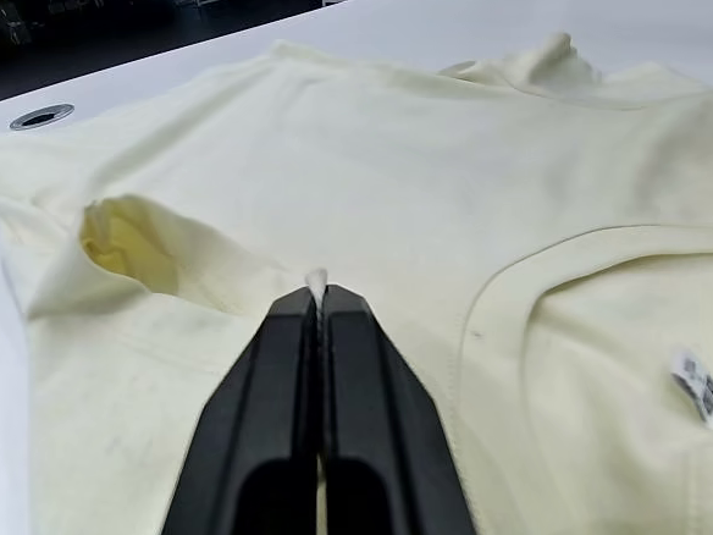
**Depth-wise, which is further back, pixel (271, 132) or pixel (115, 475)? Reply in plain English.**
I'd go with pixel (271, 132).

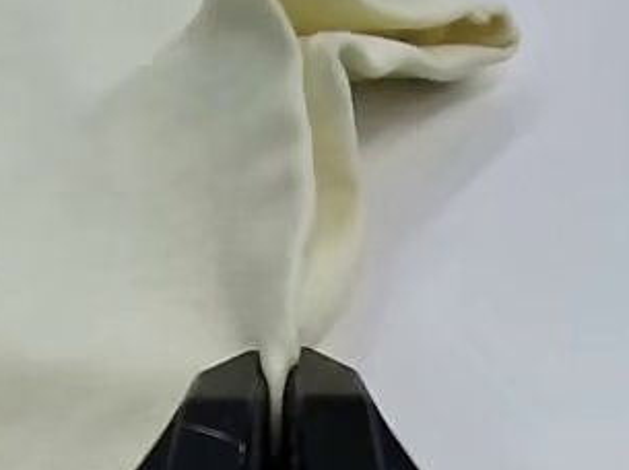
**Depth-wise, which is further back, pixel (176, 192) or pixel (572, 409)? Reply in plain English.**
I'd go with pixel (176, 192).

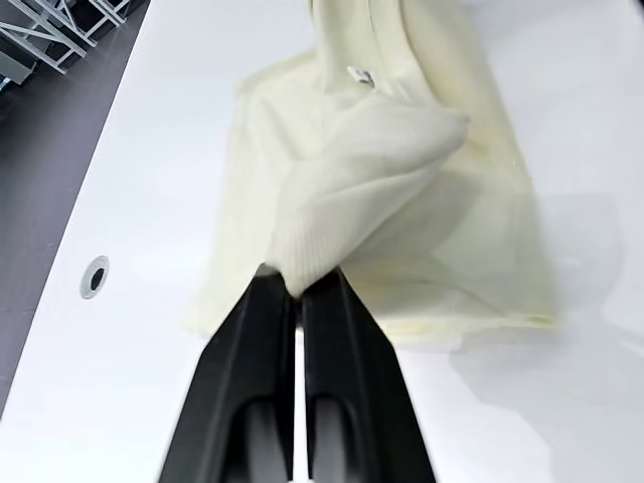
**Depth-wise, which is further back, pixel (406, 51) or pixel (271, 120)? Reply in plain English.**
I'd go with pixel (271, 120).

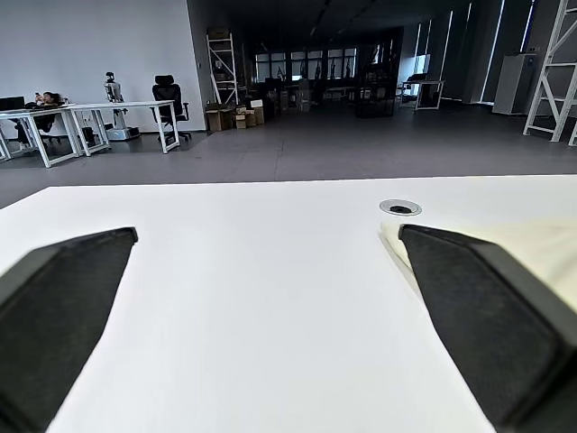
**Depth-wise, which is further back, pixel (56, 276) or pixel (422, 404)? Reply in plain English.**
I'd go with pixel (422, 404).

